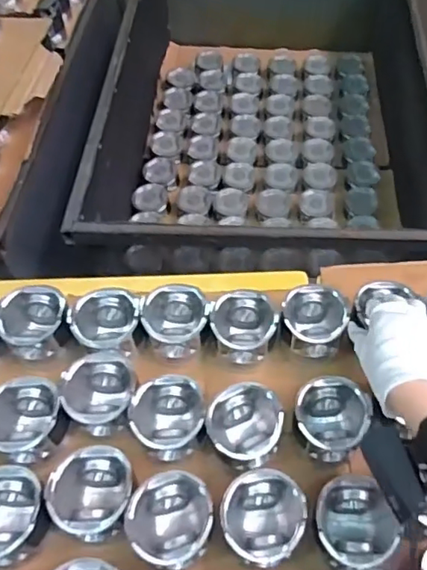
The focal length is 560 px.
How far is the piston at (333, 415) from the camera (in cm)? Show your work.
Endpoints: (333, 376), (333, 463)
Actual size ≈ 10.1 cm
Size in pixels = 463 − 376 = 87 px
Distance from the camera = focal length × actual size ÷ size in pixels = 560 × 10.1 ÷ 87 = 65.0 cm
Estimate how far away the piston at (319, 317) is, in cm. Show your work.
Endpoints: (315, 284), (315, 359)
Actual size ≈ 9.6 cm
Size in pixels = 359 − 284 = 75 px
Distance from the camera = focal length × actual size ÷ size in pixels = 560 × 9.6 ÷ 75 = 71.7 cm
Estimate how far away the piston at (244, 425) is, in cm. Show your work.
Endpoints: (244, 382), (244, 469)
Actual size ≈ 9.8 cm
Size in pixels = 469 − 382 = 87 px
Distance from the camera = focal length × actual size ÷ size in pixels = 560 × 9.8 ÷ 87 = 63.1 cm
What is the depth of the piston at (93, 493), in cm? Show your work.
Endpoints: (89, 446), (89, 541)
Actual size ≈ 10.0 cm
Size in pixels = 541 − 446 = 95 px
Distance from the camera = focal length × actual size ÷ size in pixels = 560 × 10.0 ÷ 95 = 58.9 cm
